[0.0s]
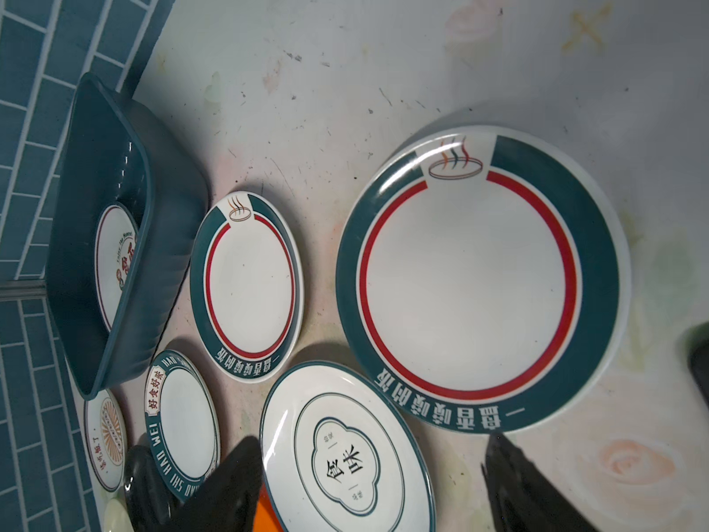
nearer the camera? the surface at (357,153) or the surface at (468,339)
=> The surface at (468,339) sits closer.
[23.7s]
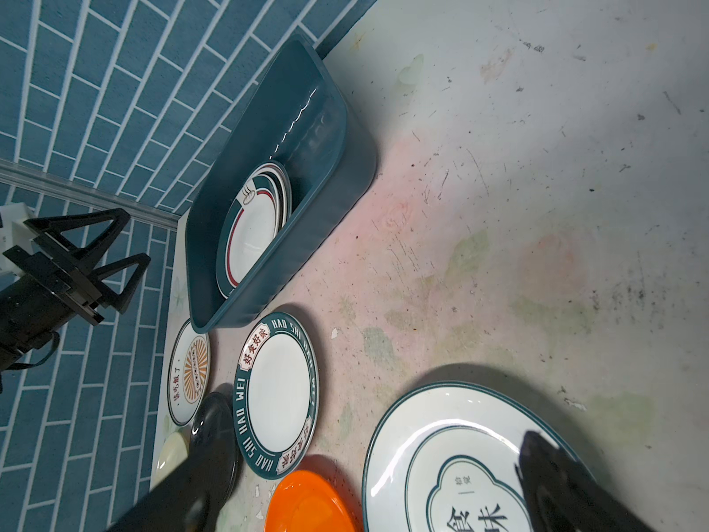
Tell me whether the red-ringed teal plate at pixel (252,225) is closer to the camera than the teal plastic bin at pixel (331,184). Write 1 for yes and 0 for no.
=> 0
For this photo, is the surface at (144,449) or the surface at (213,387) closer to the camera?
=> It's the surface at (213,387).
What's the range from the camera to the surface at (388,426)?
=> That's 249mm.
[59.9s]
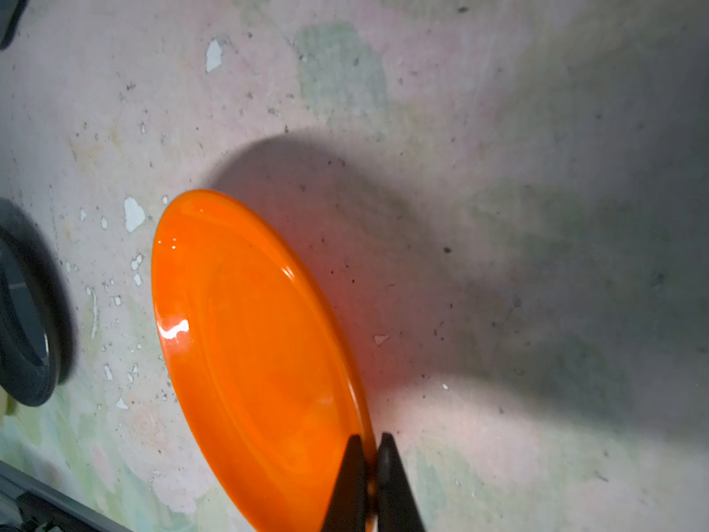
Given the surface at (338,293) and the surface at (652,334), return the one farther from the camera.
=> The surface at (338,293) is farther.
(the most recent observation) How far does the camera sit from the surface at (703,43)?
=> About 73mm from the camera.
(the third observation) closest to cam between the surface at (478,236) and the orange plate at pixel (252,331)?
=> The surface at (478,236) is closer.
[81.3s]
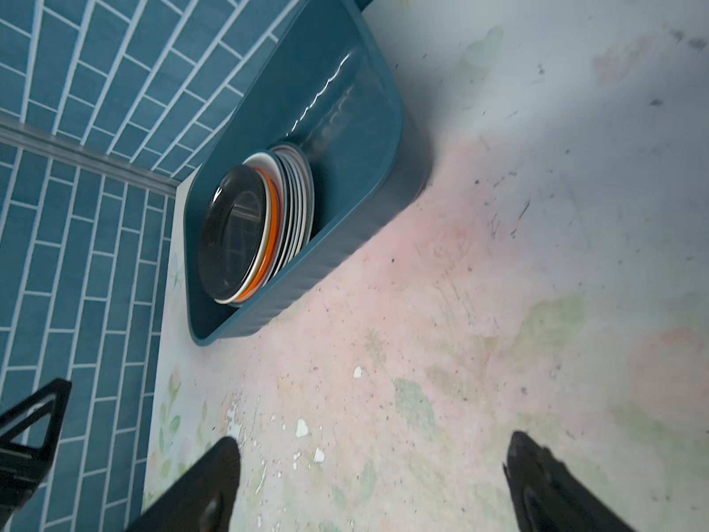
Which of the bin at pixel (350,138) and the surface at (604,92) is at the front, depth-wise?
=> the surface at (604,92)
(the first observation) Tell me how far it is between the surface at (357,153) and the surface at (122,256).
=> Around 435mm.
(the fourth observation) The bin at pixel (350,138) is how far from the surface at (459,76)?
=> Best guess: 129mm.
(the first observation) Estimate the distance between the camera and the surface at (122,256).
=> Close to 481mm.
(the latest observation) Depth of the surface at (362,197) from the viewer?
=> It's roughly 219mm from the lens.
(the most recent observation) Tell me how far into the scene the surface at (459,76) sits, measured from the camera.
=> About 270mm from the camera.
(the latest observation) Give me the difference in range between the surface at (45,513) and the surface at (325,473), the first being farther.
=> 242mm farther.
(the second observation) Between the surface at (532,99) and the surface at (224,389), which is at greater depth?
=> The surface at (224,389) is the more distant one.
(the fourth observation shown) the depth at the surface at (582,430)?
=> 168mm.
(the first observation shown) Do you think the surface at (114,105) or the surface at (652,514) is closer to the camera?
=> the surface at (652,514)
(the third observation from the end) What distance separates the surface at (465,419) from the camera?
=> Somewhere near 216mm.
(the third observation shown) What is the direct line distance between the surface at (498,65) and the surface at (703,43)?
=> Around 47mm, point to point.
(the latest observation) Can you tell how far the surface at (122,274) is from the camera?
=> 691mm, roughly.
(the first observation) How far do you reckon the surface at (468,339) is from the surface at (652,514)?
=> That's roughly 123mm.
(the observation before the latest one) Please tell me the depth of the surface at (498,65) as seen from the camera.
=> Maybe 93mm.
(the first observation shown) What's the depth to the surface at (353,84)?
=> It's about 255mm away.
